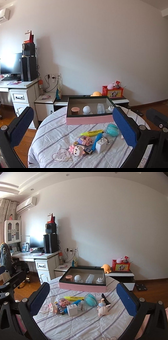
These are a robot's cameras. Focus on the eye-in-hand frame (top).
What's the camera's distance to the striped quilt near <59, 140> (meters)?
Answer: approx. 0.326 meters
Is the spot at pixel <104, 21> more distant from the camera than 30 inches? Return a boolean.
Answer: true
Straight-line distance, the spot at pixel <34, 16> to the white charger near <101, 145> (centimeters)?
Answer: approx. 204.7 centimeters
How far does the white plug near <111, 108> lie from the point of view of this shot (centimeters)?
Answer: approx. 49.9 centimeters
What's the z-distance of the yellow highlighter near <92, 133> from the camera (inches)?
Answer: approx. 14.6 inches
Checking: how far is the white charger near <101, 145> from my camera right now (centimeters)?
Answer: approx. 26.7 centimeters
